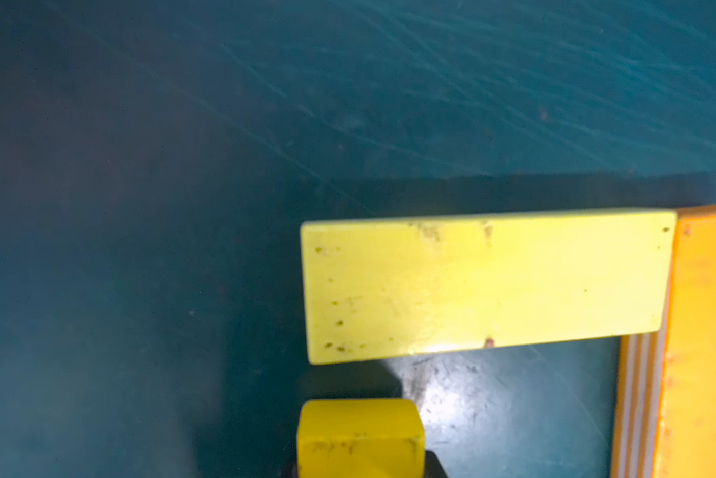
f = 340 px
What length does the back yellow block at x=438, y=284 have?
(A) 14 cm
(B) 9 cm
Answer:
B
To grasp the back yellow block at x=438, y=284, what opening width is needed?
(A) 5 cm
(B) 10 cm
(C) 3 cm
Answer:
C
In this picture, how far from the camera is the orange block at x=684, y=374?
(A) 16 cm
(B) 9 cm
Answer:
B
what depth is the back yellow block at x=438, y=284 at
(A) 8 cm
(B) 5 cm
(C) 4 cm
(D) 3 cm
Answer:
A
